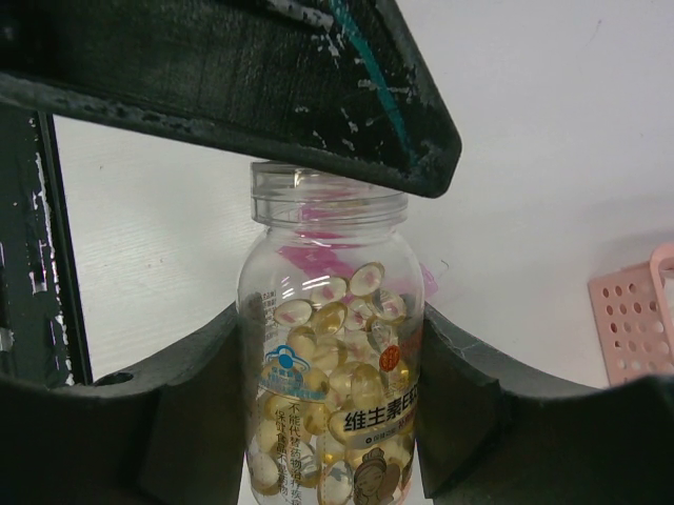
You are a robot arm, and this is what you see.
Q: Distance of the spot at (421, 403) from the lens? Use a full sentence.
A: The depth of the spot at (421, 403) is 11.3 centimetres.
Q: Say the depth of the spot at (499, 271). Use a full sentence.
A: The z-distance from the camera to the spot at (499, 271) is 36.8 centimetres.
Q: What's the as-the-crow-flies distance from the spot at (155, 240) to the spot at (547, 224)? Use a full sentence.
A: The direct distance between the spot at (155, 240) and the spot at (547, 224) works out to 35.2 centimetres.
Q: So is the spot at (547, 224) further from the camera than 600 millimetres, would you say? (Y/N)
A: N.
